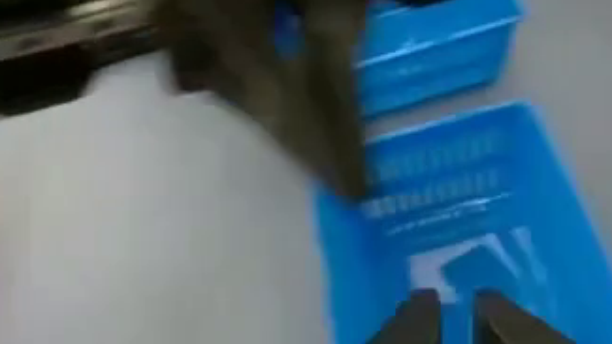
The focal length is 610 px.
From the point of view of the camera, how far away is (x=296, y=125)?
0.194 metres

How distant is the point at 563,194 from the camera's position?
0.870 ft

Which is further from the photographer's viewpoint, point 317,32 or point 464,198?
point 464,198

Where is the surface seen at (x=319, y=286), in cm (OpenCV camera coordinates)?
(0.8, 6.3, 33.2)

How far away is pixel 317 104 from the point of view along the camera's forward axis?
0.196 m

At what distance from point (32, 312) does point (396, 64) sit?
25.4cm

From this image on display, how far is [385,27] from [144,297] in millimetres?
238

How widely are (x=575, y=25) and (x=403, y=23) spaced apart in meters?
0.117

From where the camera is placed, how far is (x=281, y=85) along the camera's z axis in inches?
7.61

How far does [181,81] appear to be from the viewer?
0.710 ft

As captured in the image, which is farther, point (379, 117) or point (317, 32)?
point (379, 117)

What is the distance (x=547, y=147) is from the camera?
0.276 m

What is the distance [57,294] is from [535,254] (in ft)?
0.906

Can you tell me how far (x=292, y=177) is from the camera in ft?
1.255

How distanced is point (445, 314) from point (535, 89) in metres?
0.163

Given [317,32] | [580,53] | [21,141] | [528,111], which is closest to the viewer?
[317,32]

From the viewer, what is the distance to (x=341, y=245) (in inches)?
11.25

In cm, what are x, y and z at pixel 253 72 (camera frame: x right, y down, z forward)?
(-1.5, -3.0, 19.3)

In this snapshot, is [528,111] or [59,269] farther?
[59,269]

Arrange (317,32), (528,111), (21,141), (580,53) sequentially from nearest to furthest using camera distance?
(317,32) < (528,111) < (580,53) < (21,141)

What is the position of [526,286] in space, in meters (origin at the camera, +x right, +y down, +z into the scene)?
(0.113, 0.058, 0.295)

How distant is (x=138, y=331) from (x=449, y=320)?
0.171 m

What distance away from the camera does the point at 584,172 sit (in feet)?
1.073
